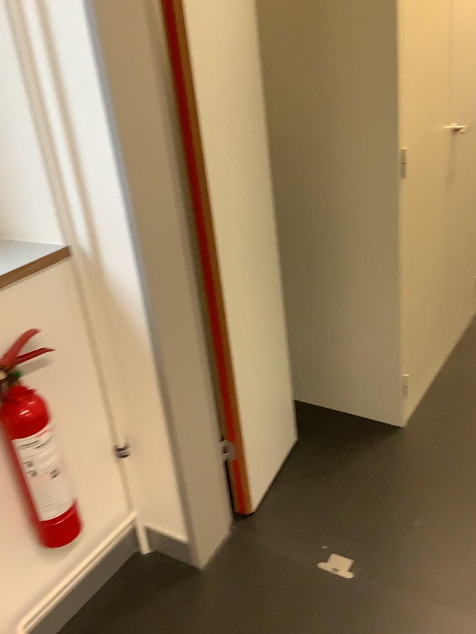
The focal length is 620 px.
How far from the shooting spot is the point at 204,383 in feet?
5.70

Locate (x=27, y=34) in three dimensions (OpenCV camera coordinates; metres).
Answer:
(-0.45, -0.61, 1.31)

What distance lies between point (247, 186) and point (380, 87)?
1.62ft

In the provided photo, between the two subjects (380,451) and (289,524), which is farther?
(380,451)

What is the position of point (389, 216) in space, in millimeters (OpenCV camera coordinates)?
(479, -319, 1978)

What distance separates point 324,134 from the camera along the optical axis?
6.44ft

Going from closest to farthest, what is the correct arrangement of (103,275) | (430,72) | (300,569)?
(103,275) → (300,569) → (430,72)

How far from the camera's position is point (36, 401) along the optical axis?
139 centimetres

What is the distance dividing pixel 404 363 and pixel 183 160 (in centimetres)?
117

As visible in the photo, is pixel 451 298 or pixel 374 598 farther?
pixel 451 298

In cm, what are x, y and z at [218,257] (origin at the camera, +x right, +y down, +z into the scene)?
(-5, -16, 165)

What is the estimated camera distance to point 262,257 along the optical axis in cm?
193

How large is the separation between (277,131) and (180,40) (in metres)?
0.71

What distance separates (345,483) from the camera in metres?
2.05

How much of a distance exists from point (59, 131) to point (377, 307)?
122 centimetres

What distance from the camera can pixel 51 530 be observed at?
59.0 inches

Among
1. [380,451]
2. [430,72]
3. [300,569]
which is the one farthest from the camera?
[380,451]

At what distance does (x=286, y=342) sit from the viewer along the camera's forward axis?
7.78ft

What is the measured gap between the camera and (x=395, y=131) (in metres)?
1.86

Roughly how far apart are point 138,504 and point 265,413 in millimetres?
487

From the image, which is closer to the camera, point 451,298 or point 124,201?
point 124,201

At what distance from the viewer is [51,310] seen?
59.4 inches

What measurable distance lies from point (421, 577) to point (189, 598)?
0.62 metres
